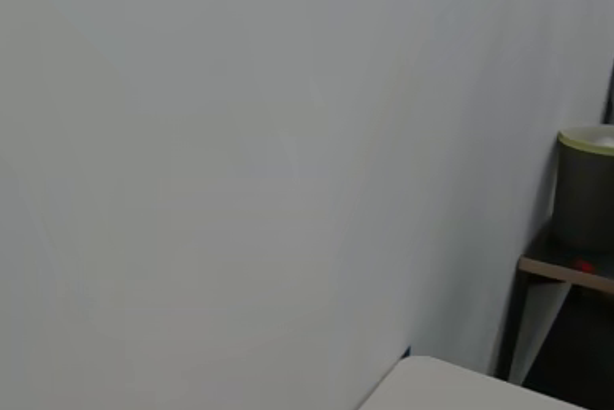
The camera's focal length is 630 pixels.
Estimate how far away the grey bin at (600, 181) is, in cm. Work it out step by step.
Physical size ≈ 27.5 cm
Edges: (600, 249), (609, 126)
Size in pixels = √((609 − 600)² + (249 − 126)²) = 123 px
Depth = focal length × physical size / size in pixels = 630 × 27.5 / 123 = 140.9 cm
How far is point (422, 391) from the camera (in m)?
0.739
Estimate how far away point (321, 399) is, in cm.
62.8
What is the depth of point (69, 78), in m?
0.289
